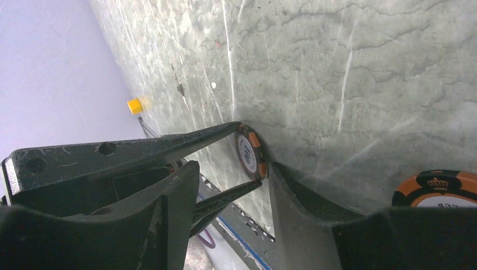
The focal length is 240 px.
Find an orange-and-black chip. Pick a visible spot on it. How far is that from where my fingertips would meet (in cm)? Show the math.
Where the fingertips would meet: at (233, 164), depth ≈ 14.9 cm
Orange-and-black chip: at (249, 147), depth ≈ 15.8 cm
Ahead = object depth - fingertip depth = 15.8 - 14.9 = 0.9 cm
Right of the fingertips ≈ 1.0 cm
Down from the fingertips ≈ -1.0 cm
Distance = √(ahead² + right² + down²) = √(0.9² + 1.0² + (-1.0)²) = 1.7 cm
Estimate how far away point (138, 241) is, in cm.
6.2
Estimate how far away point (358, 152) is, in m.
0.091
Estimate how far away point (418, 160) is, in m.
0.073
